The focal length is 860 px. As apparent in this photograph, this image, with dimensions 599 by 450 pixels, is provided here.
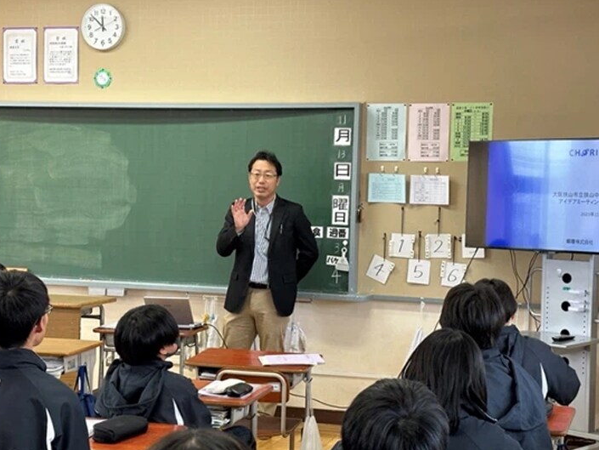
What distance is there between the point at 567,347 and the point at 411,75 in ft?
6.87

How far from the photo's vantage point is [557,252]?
491 centimetres

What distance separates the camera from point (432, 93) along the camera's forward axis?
562 centimetres

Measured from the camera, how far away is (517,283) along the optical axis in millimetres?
5499

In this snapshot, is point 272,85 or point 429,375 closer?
point 429,375

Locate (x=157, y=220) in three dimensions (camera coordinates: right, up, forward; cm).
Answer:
(-101, 3, 610)

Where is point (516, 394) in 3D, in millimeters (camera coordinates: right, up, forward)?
(671, -524, 2648)

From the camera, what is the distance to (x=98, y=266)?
6224 millimetres

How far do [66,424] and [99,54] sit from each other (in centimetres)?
427

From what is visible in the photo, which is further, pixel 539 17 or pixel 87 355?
pixel 539 17

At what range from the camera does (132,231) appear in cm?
615

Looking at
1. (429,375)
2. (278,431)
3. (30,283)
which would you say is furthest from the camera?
(278,431)

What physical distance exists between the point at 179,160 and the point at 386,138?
1.47 metres

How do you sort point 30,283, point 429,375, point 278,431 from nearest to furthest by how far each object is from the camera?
point 429,375
point 30,283
point 278,431

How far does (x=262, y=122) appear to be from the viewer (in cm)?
590

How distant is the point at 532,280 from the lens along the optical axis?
5429 millimetres

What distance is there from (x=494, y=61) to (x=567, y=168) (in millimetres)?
1034

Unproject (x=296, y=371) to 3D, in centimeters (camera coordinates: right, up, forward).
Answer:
(-1, -69, 406)

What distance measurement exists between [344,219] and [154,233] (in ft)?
4.57

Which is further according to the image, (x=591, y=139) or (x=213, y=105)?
(x=213, y=105)

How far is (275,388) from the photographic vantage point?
3946mm

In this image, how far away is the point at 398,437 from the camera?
1.44m

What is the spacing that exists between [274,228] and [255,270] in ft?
0.97
